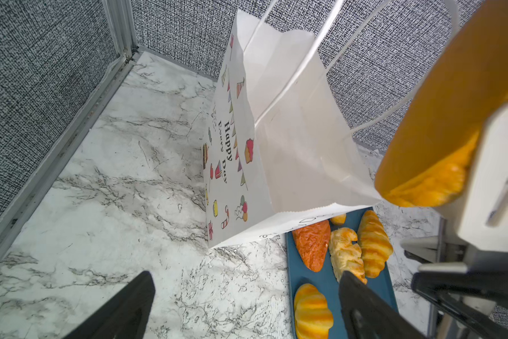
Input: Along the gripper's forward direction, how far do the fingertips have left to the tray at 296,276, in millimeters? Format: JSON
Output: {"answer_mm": 197}
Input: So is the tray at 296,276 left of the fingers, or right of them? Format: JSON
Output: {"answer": "right"}
